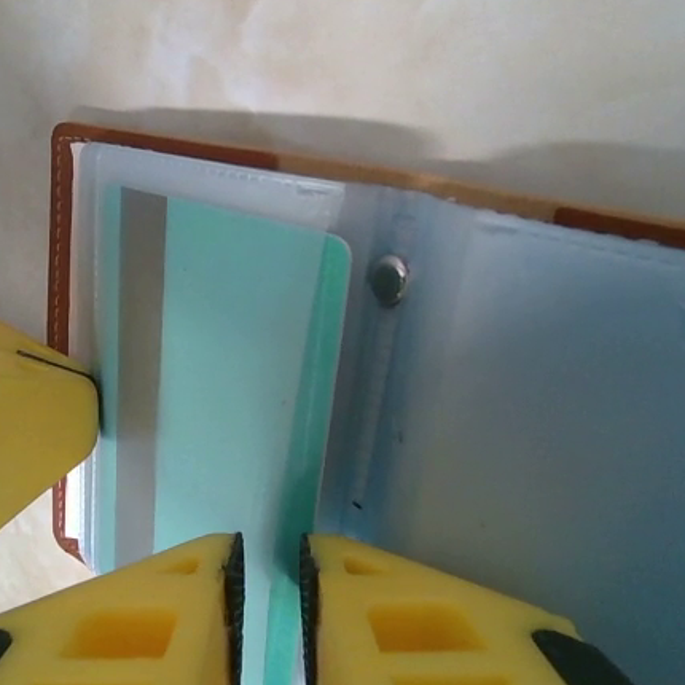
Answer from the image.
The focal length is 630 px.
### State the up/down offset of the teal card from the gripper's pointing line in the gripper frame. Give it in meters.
Up: 0.030 m.

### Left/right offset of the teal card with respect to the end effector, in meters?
Left: 0.008 m.

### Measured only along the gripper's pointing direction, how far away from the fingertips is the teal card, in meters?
Approximately 0.019 m.

